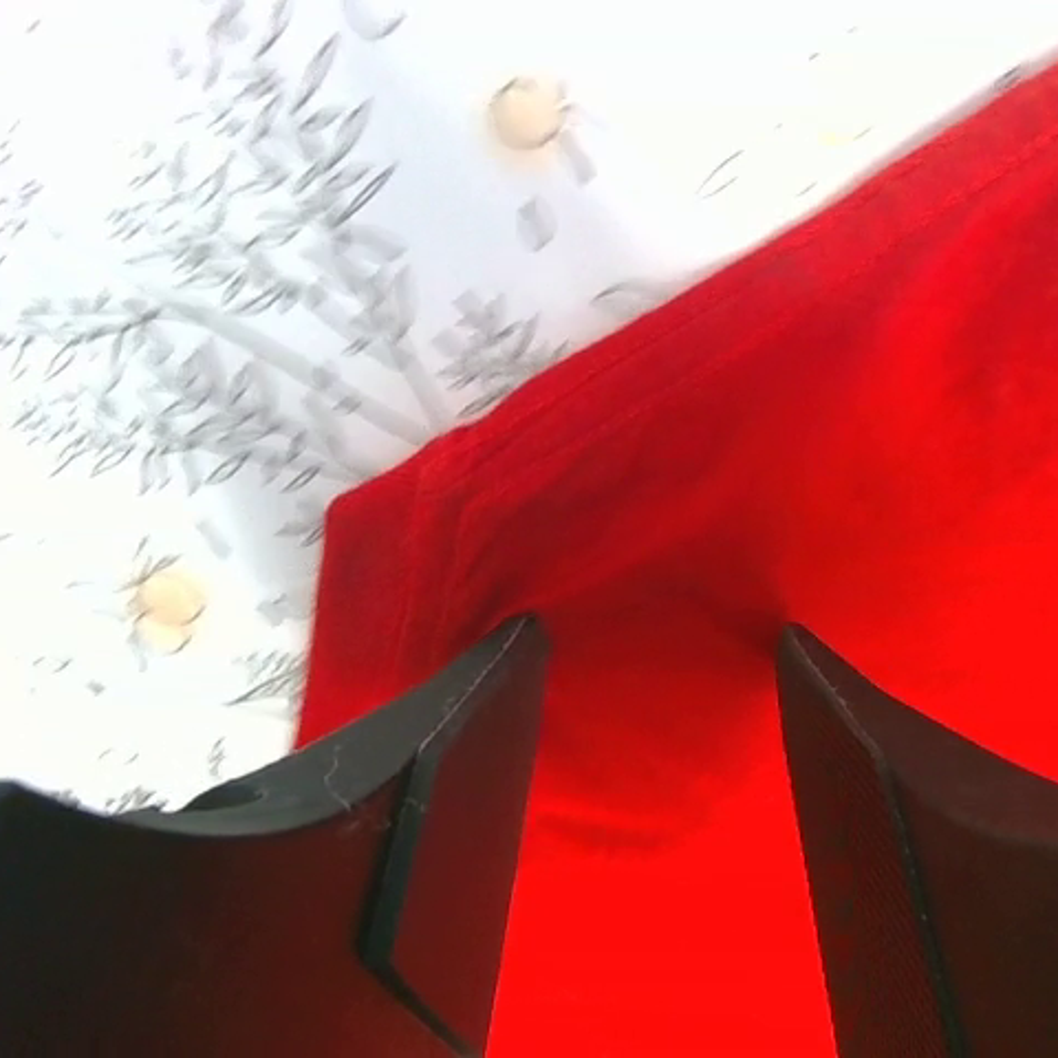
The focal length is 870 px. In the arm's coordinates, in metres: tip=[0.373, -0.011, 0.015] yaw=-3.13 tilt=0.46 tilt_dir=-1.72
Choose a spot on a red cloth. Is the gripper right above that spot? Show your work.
Red cloth: at (1026, 424)
Spot straight below the gripper: (651, 641)
Error right in the picture ≈ 0.060 m
Error up in the picture ≈ 0.037 m
Picture right, in the arm's axes = (cos(yaw), sin(yaw)) = (cos(-3.13), sin(-3.13)) = (-1.000, -0.012)
Picture up, in the arm's axes = (-sin(yaw), cos(yaw)) = (0.012, -1.000)
Move = error right * picture right + error up * picture up = 0.060 * (-1.000, -0.012) + 0.037 * (0.012, -1.000) = (-0.060, -0.038) m
New position = tip + move = (0.373, -0.011) + (-0.060, -0.038) = (0.313, -0.049) m
Length of the move = sqrt((-0.060)^2 + (-0.038)^2) = 0.071 m
Lined up (within 0.02 m)? 0.071 >= 0.02, so no
